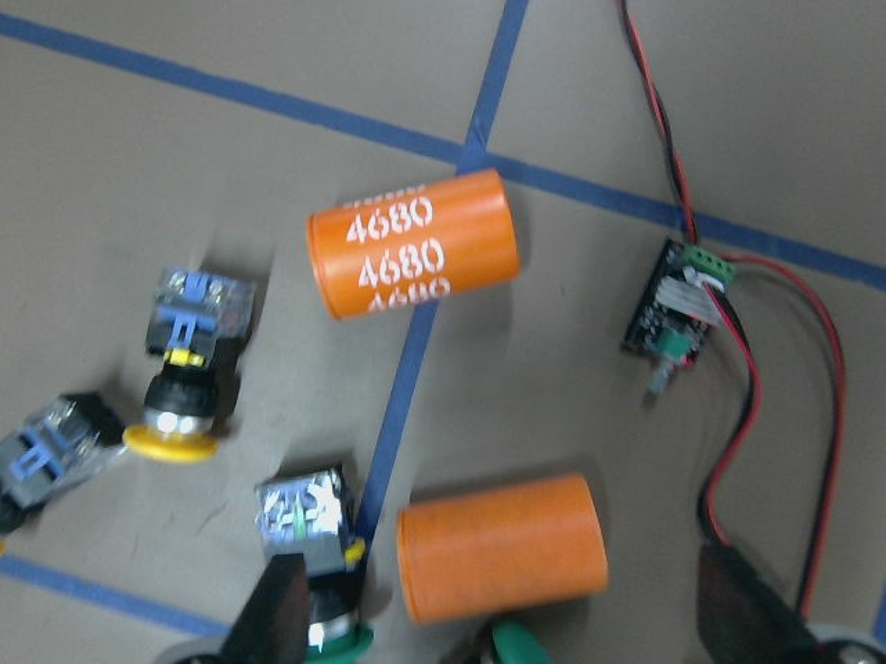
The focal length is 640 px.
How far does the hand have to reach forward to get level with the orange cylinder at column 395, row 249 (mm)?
98
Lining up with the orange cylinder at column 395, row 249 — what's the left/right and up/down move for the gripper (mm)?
33 to the left, then 80 up
